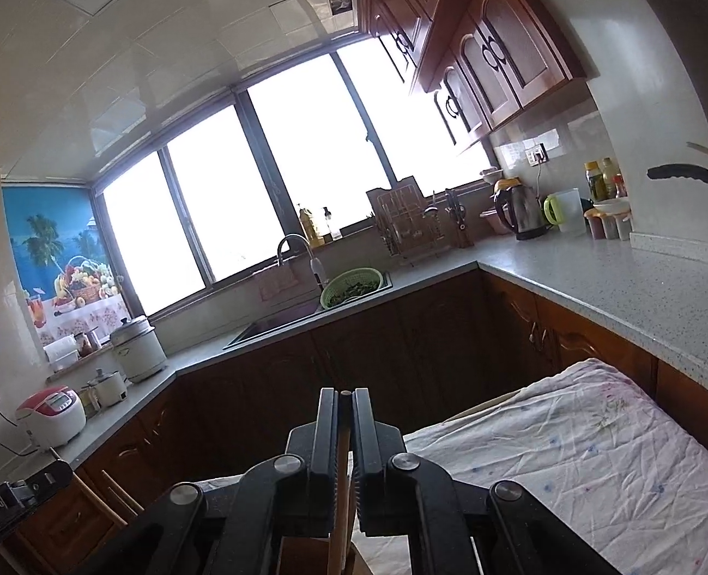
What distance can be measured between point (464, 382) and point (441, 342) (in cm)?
21.8

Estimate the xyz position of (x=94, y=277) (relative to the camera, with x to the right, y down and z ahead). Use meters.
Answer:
(-1.781, -0.101, 1.805)

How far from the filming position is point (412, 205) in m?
1.640

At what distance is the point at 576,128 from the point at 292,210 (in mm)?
1613

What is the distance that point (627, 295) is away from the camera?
1.565 feet

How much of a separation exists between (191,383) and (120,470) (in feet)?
1.939

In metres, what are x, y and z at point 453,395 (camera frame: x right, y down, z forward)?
(0.433, 0.456, 1.349)

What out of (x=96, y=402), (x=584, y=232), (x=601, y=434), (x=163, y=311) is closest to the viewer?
(x=601, y=434)

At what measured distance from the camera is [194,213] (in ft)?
6.762

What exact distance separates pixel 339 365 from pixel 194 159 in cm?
170.8

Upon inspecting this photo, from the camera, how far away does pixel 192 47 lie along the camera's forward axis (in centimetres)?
125.0

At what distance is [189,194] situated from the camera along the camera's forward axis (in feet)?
6.692

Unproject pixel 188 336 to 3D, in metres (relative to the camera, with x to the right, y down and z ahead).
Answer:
(-1.092, 0.314, 2.011)

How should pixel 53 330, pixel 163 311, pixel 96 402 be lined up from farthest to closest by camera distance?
pixel 163 311 → pixel 53 330 → pixel 96 402

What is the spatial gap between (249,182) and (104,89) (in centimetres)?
112.2

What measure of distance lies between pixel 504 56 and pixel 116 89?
1805mm

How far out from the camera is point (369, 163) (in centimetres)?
194.8

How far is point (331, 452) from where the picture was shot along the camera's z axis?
3.19 inches

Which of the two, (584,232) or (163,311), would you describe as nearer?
(584,232)

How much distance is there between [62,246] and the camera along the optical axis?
1.560 m

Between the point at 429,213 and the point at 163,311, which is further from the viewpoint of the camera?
the point at 163,311

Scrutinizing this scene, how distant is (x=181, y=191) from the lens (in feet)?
6.665

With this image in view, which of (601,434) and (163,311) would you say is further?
(163,311)
